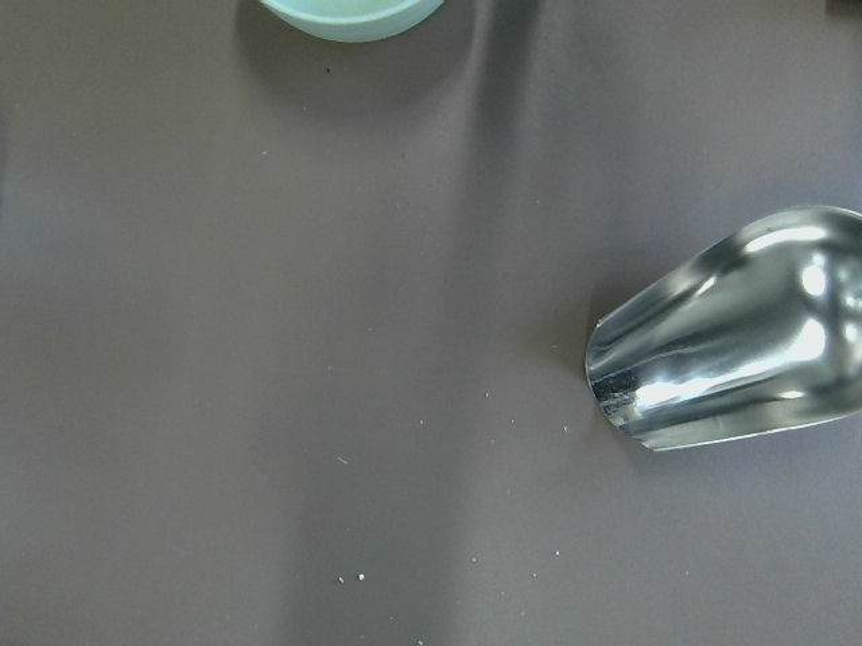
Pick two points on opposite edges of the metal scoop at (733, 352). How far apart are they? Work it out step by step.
Physical span ~ 9.4 cm
Endpoints: (715, 243), (747, 437)
Apparent span = sqrt((747 - 715)**2 + (437 - 243)**2) = 197 px
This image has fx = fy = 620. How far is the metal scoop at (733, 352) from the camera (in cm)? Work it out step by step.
Distance from the camera = focal length * physical span / apparent span = 620 * 9.4 / 197 = 29.6 cm
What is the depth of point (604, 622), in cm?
31.3
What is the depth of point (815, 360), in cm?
27.6
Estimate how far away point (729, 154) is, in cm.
32.6
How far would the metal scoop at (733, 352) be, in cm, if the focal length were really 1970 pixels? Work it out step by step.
Distance from the camera = focal length * physical span / apparent span = 1970 * 9.4 / 197 = 94.0 cm
